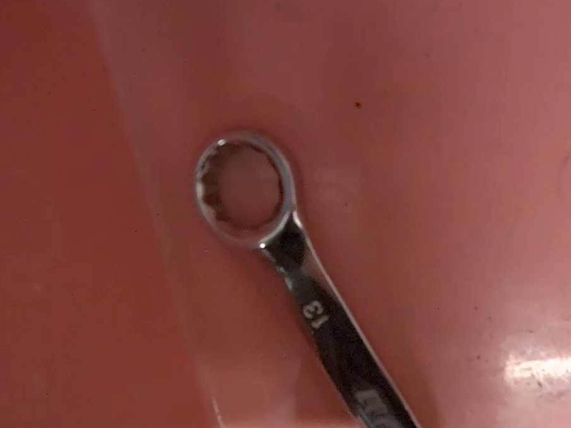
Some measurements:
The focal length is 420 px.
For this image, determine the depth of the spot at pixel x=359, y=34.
77 mm

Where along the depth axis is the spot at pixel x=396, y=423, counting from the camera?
92 mm

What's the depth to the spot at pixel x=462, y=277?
81 mm

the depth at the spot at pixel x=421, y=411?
91 mm

